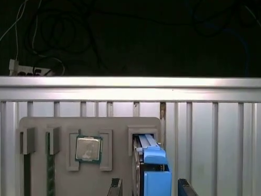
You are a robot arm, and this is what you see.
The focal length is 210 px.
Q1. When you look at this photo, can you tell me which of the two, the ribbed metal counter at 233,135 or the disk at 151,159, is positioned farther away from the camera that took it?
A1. The ribbed metal counter.

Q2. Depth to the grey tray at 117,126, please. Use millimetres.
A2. 302mm.

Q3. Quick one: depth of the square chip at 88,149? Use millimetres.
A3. 290mm.

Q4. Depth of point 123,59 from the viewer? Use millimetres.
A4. 1149mm.

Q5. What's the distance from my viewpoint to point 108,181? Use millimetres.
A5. 299mm.

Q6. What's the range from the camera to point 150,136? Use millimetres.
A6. 258mm.

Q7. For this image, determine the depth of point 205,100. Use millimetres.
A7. 309mm.

